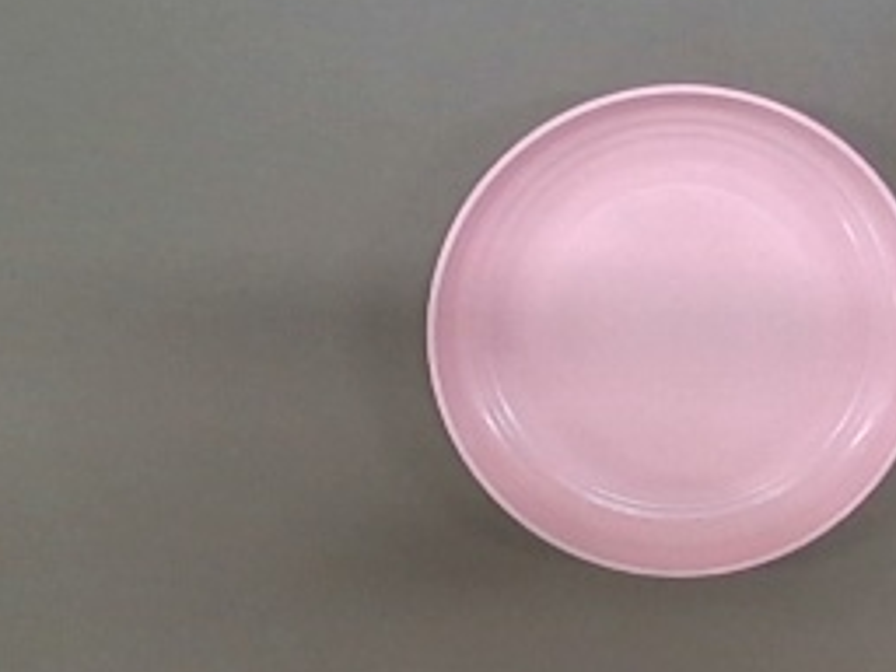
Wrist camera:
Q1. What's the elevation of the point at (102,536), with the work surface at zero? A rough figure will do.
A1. It's 0 centimetres up.

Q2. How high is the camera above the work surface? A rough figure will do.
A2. The camera is at 54 centimetres.

